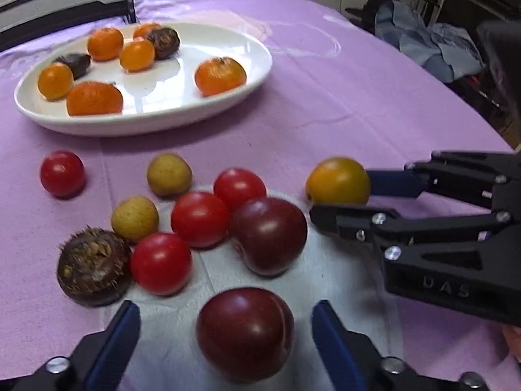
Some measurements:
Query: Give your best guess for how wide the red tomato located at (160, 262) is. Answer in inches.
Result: 1.1 inches
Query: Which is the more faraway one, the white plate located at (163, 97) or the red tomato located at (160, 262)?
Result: The white plate
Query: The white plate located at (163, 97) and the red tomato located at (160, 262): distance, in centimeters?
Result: 17.6 centimeters
